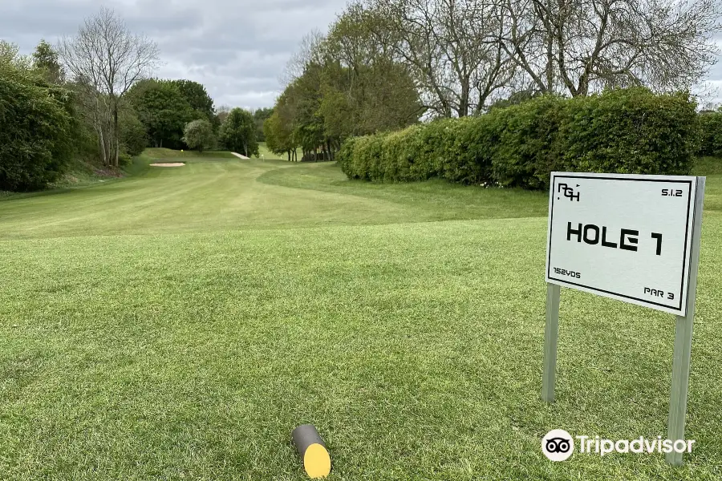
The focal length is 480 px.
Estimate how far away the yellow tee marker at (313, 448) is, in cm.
191.6
